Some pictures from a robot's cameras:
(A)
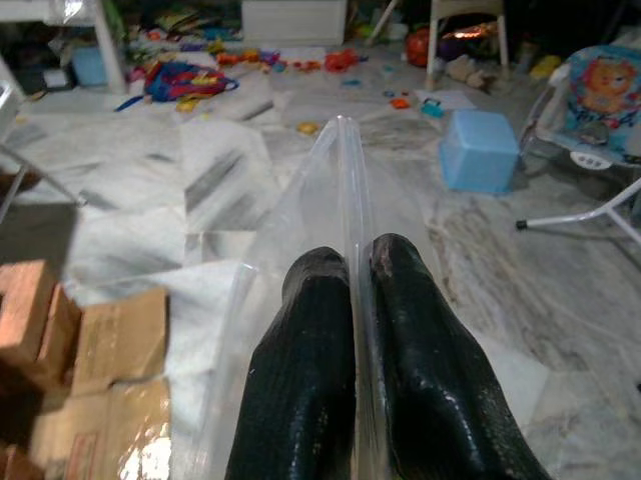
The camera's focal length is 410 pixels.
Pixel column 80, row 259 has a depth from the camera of 109.3 cm.
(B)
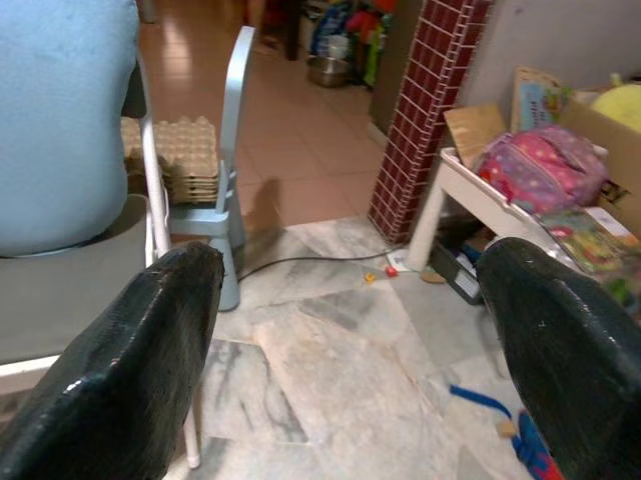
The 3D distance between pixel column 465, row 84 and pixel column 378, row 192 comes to 47.2 cm.
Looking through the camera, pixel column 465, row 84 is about 99.5 cm away.
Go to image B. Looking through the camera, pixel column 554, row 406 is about 7.3 cm away.
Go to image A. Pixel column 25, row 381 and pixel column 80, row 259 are 37.0 cm apart.
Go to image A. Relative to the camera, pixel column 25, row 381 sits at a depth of 80.8 cm.
